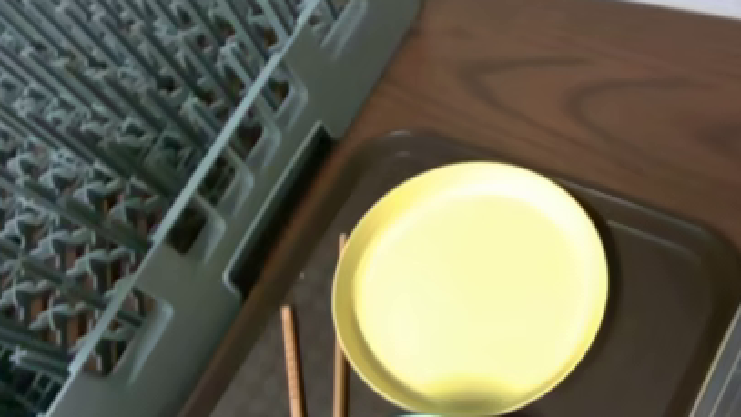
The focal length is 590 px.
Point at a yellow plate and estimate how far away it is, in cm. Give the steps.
Pixel: (472, 270)
Edges: (373, 387), (567, 193)
Size in the image = sqrt((567 - 373)**2 + (387 - 193)**2) = 274 px
True size ~ 18.7 cm
Depth = focal length * true size / size in the image = 590 * 18.7 / 274 = 40.3 cm
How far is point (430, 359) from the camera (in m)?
0.401
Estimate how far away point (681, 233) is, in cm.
39.1
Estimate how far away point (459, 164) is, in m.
0.434
